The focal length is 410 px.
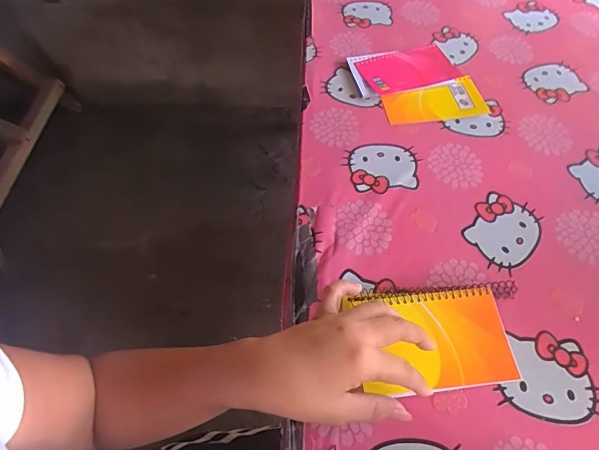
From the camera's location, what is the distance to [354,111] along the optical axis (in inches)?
20.96

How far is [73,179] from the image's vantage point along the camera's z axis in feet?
4.68

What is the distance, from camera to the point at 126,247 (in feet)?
4.63

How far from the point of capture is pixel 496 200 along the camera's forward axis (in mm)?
449

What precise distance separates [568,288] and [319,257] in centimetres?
24.1

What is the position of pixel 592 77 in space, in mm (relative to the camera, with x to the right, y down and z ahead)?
(404, -204, 564)

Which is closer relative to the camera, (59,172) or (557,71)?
(557,71)

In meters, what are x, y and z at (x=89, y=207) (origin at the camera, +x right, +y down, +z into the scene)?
(-0.734, -0.060, 1.427)

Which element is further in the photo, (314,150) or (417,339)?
(314,150)

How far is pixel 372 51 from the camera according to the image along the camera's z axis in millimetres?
586

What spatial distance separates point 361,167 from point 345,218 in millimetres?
74

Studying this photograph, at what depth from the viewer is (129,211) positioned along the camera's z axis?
1.43 metres

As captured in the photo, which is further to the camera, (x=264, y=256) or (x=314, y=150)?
(x=264, y=256)

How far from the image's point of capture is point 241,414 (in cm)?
53.5

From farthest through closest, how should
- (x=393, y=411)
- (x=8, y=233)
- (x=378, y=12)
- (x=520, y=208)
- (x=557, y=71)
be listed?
1. (x=8, y=233)
2. (x=378, y=12)
3. (x=557, y=71)
4. (x=520, y=208)
5. (x=393, y=411)

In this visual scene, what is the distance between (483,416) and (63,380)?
13.03 inches

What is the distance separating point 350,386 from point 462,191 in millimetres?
279

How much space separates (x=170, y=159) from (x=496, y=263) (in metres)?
1.32

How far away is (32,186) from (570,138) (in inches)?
59.55

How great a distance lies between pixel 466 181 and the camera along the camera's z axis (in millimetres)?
465

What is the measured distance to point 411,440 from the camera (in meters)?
0.32

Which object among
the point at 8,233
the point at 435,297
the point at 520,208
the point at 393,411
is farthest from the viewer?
the point at 8,233

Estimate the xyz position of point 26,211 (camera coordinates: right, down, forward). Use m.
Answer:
(-0.904, -0.045, 1.355)
